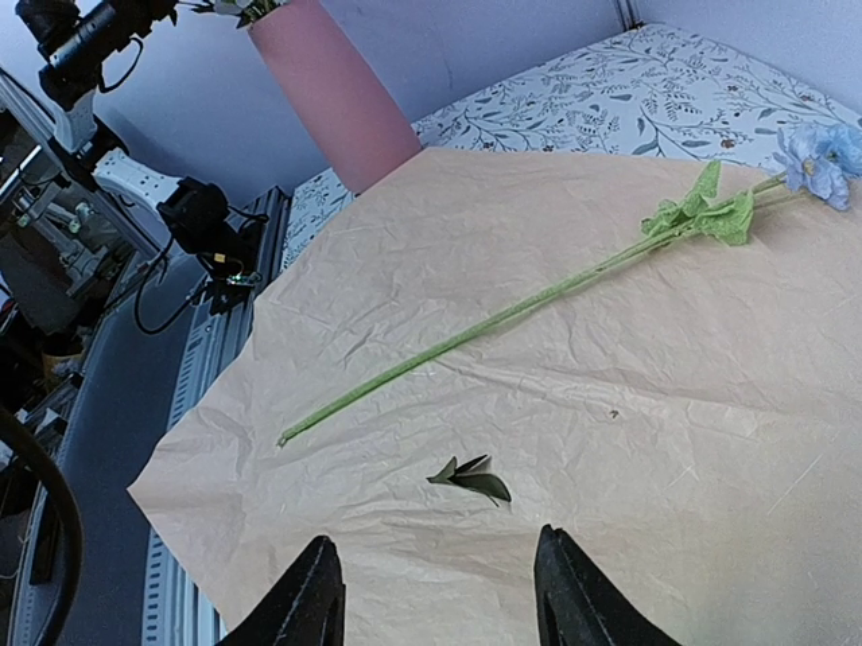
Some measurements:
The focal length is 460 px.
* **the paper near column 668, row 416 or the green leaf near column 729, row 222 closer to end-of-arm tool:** the paper
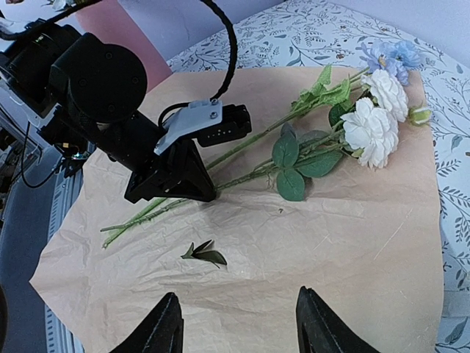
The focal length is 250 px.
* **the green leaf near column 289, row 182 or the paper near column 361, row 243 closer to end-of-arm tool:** the paper
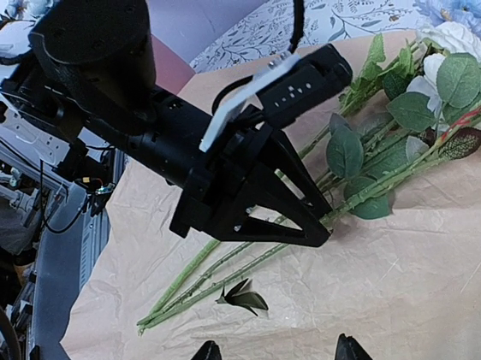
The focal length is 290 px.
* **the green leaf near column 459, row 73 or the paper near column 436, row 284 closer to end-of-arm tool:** the paper
